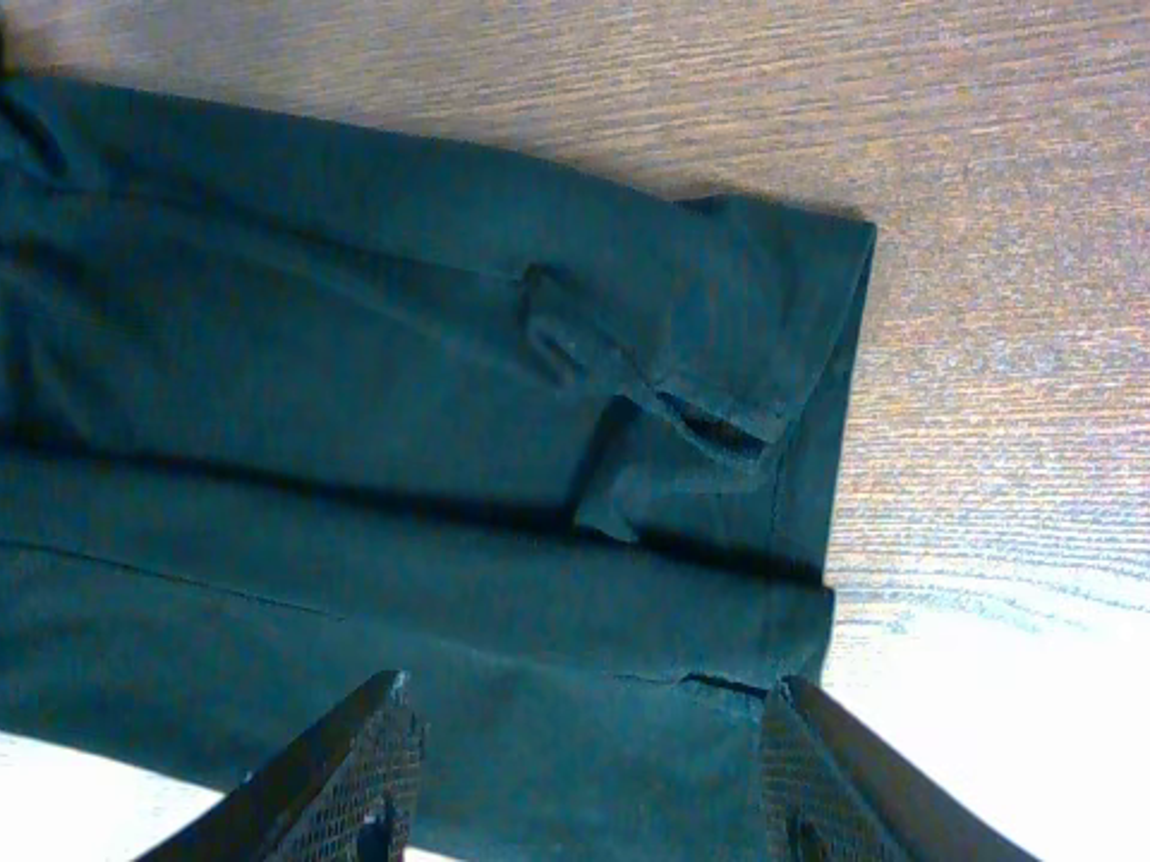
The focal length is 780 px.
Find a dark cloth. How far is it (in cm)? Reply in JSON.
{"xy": [324, 403], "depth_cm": 31.7}
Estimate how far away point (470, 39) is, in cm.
30.6
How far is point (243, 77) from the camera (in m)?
0.330
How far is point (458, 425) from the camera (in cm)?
30.4
